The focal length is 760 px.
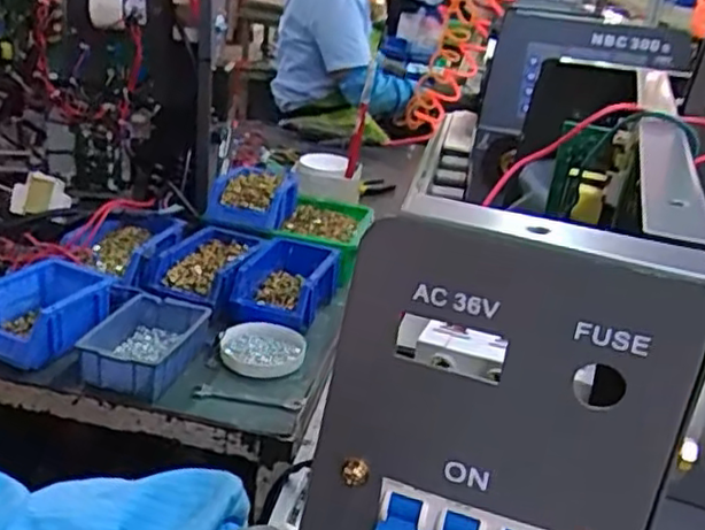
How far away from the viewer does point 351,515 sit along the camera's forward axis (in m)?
0.247

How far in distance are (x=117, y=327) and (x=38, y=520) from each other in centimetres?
63.1

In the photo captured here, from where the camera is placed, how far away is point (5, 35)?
1.227m

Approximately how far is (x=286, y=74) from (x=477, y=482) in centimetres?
234.5

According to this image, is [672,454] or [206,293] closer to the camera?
[672,454]

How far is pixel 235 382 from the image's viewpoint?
89.2 centimetres

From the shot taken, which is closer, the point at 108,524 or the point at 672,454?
the point at 672,454

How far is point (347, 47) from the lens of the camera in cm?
223.9

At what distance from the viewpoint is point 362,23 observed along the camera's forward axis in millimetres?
2196

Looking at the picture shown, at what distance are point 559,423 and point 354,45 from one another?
214.6cm

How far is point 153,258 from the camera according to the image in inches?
40.88

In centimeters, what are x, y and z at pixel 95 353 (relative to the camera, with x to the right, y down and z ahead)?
(-27.6, 9.5, 81.3)

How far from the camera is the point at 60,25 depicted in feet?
4.060

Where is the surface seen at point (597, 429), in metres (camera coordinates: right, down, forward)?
(0.067, 0.045, 0.207)

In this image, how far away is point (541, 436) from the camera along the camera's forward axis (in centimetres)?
21.4

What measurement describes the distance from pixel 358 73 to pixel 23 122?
117.1 centimetres

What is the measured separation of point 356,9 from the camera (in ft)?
7.192

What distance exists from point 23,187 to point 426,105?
4.281 ft

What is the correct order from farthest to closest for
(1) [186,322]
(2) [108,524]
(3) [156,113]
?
(3) [156,113] > (1) [186,322] > (2) [108,524]

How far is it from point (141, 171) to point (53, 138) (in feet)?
0.550

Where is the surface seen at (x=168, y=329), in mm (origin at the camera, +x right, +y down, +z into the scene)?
(-229, 80, 938)

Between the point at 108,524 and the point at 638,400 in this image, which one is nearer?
the point at 638,400

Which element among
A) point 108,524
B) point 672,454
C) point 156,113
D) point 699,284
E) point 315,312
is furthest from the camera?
point 156,113
